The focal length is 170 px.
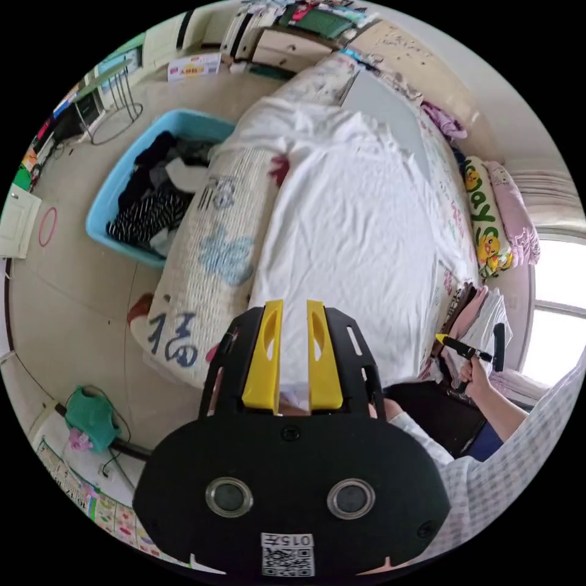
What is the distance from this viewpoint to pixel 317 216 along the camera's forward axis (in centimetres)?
26.0

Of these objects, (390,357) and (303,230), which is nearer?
(303,230)

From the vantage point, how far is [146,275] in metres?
0.56

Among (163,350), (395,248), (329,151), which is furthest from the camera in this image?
(395,248)

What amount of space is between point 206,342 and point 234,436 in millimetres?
203

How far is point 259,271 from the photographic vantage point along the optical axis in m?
0.23

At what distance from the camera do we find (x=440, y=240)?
18.42 inches

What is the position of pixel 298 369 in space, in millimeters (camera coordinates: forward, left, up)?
(253, -6, -109)

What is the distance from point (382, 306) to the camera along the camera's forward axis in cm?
32.3

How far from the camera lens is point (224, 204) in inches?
8.88

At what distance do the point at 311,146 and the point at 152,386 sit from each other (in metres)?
1.10

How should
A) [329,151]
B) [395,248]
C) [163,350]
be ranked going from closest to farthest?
[163,350] → [329,151] → [395,248]

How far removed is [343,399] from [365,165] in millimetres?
441

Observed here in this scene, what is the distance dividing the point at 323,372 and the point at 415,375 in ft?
1.76

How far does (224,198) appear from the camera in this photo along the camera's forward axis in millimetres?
226

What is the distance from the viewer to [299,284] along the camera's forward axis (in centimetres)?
25.1

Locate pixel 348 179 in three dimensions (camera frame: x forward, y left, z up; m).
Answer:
(0.282, -0.106, 0.236)

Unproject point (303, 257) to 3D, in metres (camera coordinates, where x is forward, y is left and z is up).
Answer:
(0.253, -0.013, 0.061)

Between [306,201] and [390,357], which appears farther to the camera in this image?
[390,357]

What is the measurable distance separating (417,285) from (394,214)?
0.19 m

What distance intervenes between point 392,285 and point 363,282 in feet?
0.32

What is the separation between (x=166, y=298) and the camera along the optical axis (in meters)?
0.21
